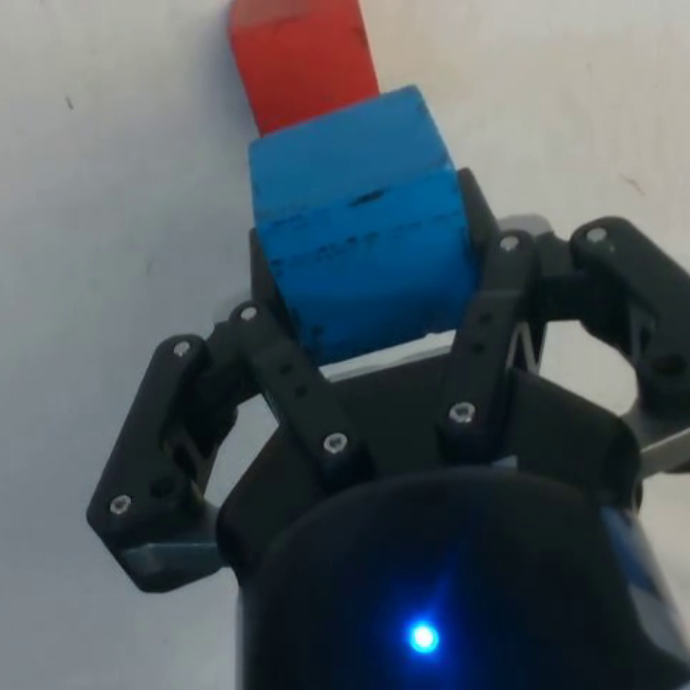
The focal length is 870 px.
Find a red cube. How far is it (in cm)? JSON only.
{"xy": [302, 58], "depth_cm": 31.7}
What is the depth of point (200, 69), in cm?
37.1
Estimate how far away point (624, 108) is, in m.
0.385
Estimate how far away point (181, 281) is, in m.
0.432
